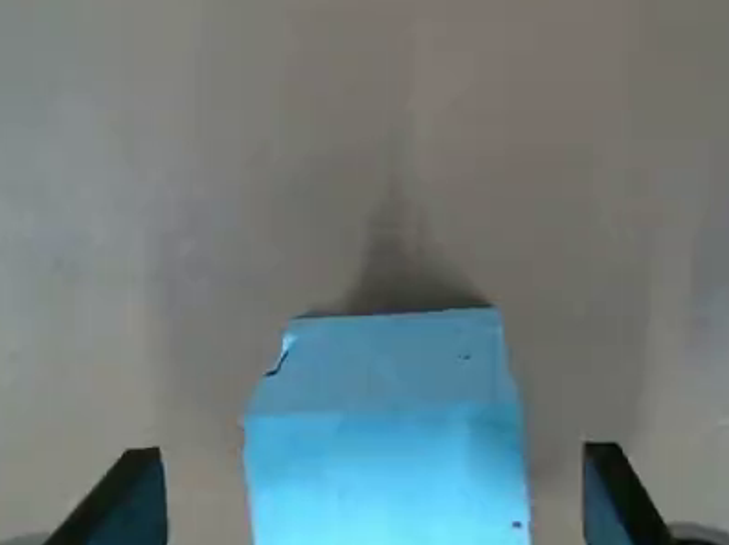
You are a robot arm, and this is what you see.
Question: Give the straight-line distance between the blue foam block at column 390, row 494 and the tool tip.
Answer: approximately 1.2 cm

